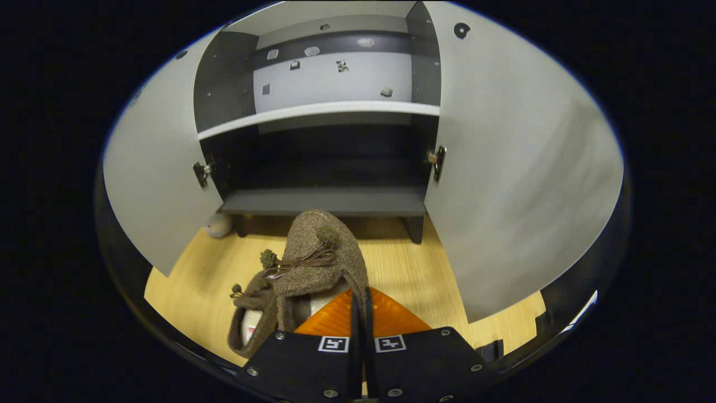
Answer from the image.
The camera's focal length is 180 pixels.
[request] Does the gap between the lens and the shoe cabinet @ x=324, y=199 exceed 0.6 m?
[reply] No
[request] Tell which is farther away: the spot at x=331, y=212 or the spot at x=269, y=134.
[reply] The spot at x=269, y=134 is further.
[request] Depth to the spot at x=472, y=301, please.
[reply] 0.156 m.
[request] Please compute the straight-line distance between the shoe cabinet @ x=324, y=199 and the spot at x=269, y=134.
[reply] I'd say 0.390 m.
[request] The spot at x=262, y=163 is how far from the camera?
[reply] I'd say 0.572 m.
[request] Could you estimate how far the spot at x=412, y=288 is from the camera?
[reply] 0.325 m or so.
